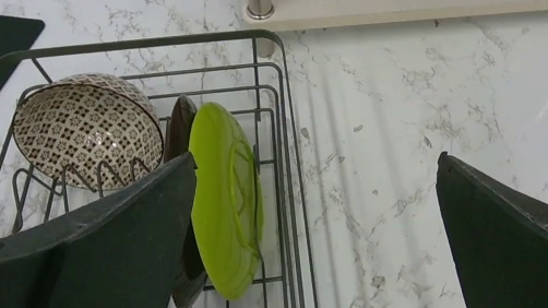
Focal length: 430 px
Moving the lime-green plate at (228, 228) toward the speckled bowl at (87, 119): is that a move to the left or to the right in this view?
Left.
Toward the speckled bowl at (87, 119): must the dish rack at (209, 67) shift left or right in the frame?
Left.
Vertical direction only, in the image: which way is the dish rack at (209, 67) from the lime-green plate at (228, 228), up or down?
Up.
